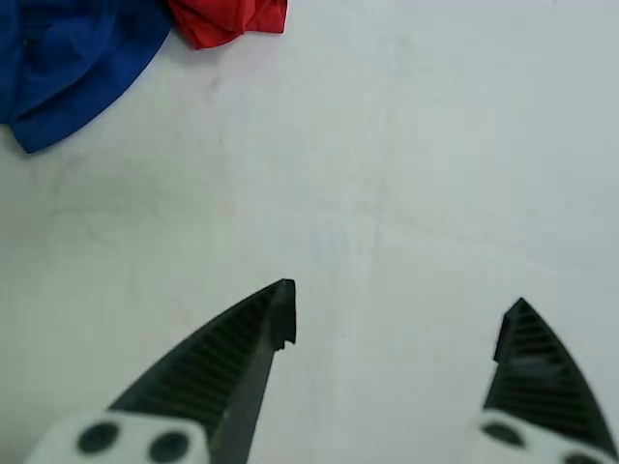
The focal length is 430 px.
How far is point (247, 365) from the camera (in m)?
0.096
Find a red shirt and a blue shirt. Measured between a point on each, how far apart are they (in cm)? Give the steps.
Red shirt: at (227, 20), depth ≈ 27.8 cm
Blue shirt: at (69, 49), depth ≈ 26.8 cm
Gap across the image ≈ 9.8 cm
Depth gap = 27.8 − 26.8 = 1.0 cm
Straight-line distance = √(gap across the image² + depth gap²) = √(9.8² + 1.0²) = 9.9 cm
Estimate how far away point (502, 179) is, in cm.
31.9
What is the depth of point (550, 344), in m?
0.100
